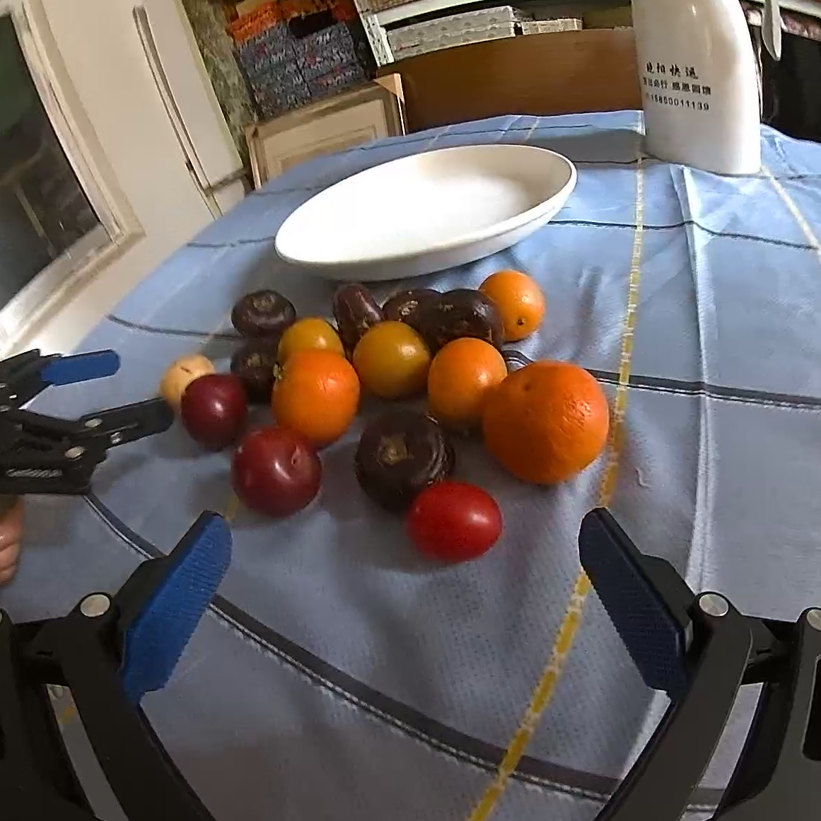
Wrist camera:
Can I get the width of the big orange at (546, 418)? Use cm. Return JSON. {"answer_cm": 4.6}
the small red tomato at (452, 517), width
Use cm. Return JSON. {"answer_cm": 3.3}
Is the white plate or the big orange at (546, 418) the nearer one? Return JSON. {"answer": "big orange"}
